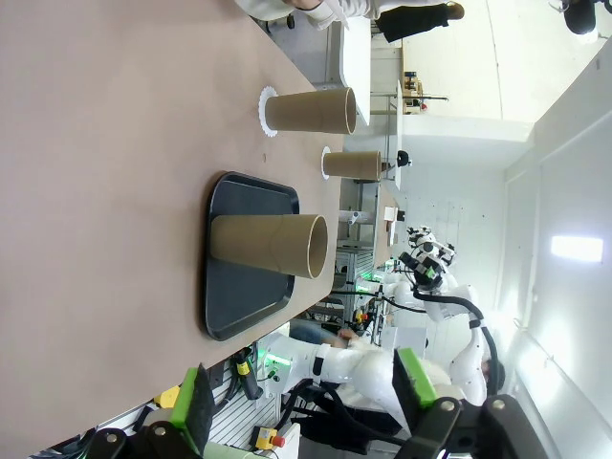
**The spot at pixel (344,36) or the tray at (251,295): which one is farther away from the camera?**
I think the spot at pixel (344,36).

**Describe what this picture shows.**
A sideways view of a tan table in a white-walled workspace, with brown cylindrical containers, one of them on a dark tray and two on white round bases, and robot arms nearby.

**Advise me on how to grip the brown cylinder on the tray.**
Grip its sides gently, keeping it upright.

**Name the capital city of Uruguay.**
Montevideo

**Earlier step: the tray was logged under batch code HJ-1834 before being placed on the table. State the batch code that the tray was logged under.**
HJ-1834

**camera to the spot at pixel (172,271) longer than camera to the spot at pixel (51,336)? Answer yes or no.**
Yes

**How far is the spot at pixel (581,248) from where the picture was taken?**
About 2407mm.

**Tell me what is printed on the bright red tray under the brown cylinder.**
The tray under the cylinder is black, not bright red, and no print is visible on it.

